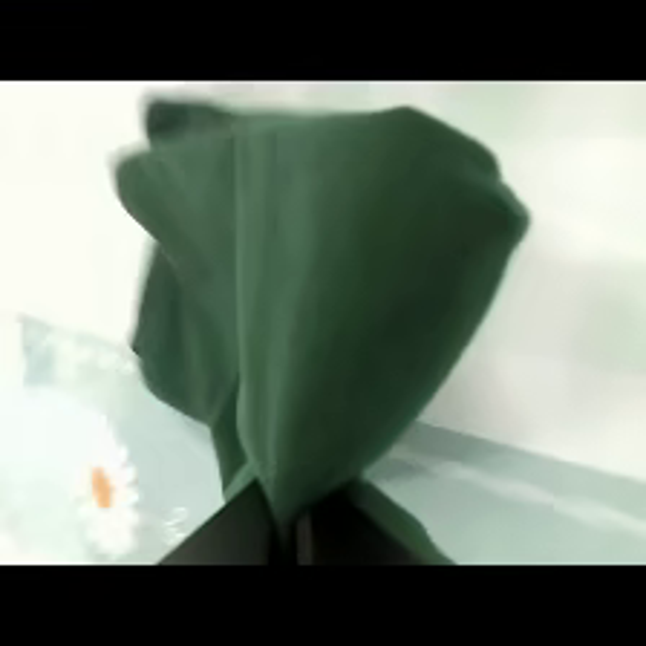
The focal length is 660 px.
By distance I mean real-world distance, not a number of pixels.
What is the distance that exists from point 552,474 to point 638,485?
0.109ft

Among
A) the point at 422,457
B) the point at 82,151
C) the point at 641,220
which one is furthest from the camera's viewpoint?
the point at 82,151

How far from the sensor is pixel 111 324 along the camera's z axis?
19.69 inches

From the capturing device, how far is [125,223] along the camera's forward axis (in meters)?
0.457

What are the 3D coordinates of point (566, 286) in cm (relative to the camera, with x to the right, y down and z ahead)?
(10.8, -2.7, 25.1)

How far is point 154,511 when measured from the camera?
1.697 feet

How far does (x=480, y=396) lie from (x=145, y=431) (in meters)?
0.286

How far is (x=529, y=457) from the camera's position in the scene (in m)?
0.283

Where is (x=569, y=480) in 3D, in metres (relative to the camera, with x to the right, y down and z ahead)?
(0.119, 0.050, 0.272)

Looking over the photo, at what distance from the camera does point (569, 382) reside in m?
0.261

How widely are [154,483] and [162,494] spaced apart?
1.3 centimetres

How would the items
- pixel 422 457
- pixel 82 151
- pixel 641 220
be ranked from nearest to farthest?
1. pixel 641 220
2. pixel 422 457
3. pixel 82 151

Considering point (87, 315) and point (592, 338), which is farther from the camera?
point (87, 315)

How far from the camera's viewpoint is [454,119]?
0.268 metres

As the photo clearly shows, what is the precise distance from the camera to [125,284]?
0.474 metres

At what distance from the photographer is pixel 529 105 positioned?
243mm

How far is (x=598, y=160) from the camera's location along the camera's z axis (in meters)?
0.231

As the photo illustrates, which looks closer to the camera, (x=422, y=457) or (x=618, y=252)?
(x=618, y=252)

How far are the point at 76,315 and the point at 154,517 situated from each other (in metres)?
0.173

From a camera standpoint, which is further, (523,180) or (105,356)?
(105,356)

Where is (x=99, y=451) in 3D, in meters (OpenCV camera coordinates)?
(-0.153, 0.078, 0.557)

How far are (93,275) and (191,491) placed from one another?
0.588ft

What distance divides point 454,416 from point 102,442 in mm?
339
